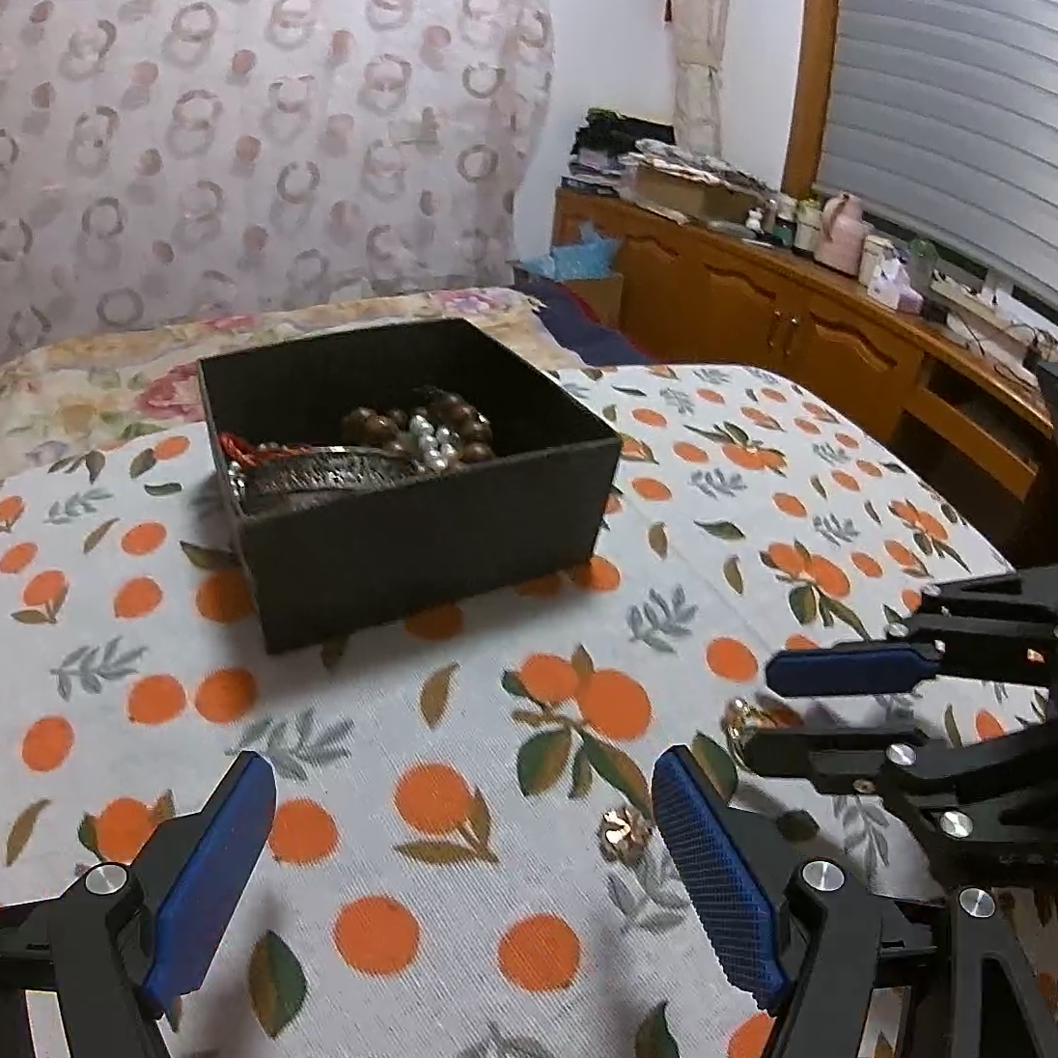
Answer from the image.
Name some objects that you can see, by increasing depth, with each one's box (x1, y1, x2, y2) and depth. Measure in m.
1. silver bracelet: [235, 447, 420, 515], 0.154 m
2. black open box: [199, 319, 621, 654], 0.170 m
3. wooden cabinet: [768, 292, 923, 441], 1.137 m
4. pink bottle: [815, 194, 871, 278], 1.144 m
5. wooden cabinet: [689, 250, 802, 370], 1.329 m
6. cardboard box: [633, 163, 763, 224], 1.342 m
7. blue plastic bag: [521, 221, 621, 280], 1.653 m
8. cardboard box: [562, 273, 623, 328], 1.685 m

